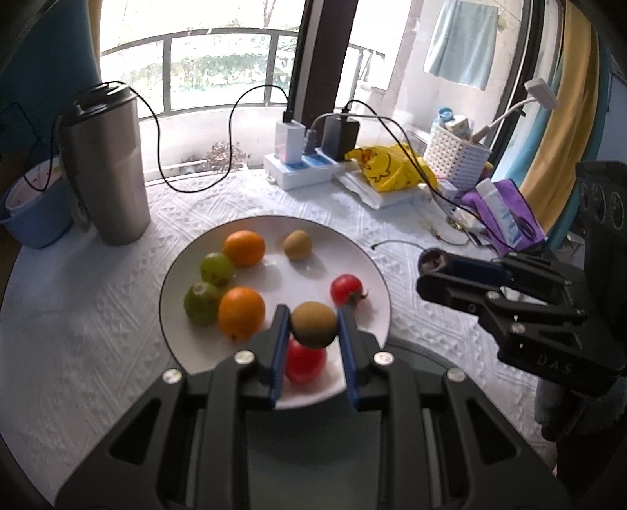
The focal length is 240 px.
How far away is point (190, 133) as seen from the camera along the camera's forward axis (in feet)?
4.524

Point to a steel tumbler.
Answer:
(104, 165)

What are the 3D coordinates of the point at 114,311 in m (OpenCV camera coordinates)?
(-0.175, 0.052, 0.156)

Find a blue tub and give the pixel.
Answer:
(35, 212)

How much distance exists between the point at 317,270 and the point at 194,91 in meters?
1.778

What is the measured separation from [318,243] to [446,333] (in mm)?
156

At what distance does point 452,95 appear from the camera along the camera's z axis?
3.848 feet

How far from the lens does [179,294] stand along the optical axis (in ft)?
0.532

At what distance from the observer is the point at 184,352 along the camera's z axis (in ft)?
0.426

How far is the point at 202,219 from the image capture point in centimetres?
25.8

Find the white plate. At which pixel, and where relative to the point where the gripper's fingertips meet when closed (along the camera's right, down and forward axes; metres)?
(173, 283), offset (-0.106, -0.011, 0.032)

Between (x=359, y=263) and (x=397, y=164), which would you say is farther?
(x=397, y=164)

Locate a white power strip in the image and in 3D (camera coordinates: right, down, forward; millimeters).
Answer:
(300,169), at (-14, -114, 316)

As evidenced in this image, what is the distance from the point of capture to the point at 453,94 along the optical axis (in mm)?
1167

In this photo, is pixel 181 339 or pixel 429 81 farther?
pixel 429 81

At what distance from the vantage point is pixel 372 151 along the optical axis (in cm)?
31.1

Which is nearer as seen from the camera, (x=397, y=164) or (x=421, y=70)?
(x=397, y=164)

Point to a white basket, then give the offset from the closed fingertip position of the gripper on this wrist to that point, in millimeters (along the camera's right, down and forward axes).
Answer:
[457,157], offset (250, -197, 201)

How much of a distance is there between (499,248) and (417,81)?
1.936m

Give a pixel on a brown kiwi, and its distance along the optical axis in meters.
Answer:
(314, 324), 0.108 meters

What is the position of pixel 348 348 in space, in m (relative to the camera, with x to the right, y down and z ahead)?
(0.014, 0.036, 0.085)

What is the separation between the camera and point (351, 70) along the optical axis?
1.566 metres

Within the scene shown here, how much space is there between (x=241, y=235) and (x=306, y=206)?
125mm
